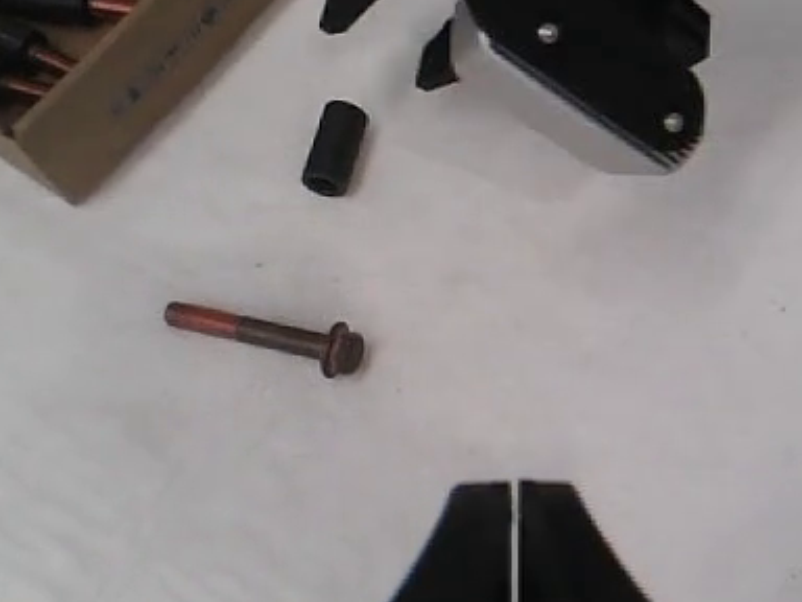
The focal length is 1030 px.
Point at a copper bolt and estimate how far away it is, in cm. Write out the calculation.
Location: (341, 350)
Opposite edges: (186, 332), (364, 353)
Span in pixels = sqrt((364 - 186)**2 + (353 - 332)**2) = 179 px
Actual span ~ 6.8 cm
Depth = focal length * actual span / span in pixels = 1030 * 6.8 / 179 = 39.1 cm
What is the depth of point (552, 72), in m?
0.254
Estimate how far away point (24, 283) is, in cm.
39.5
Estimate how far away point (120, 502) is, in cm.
36.1
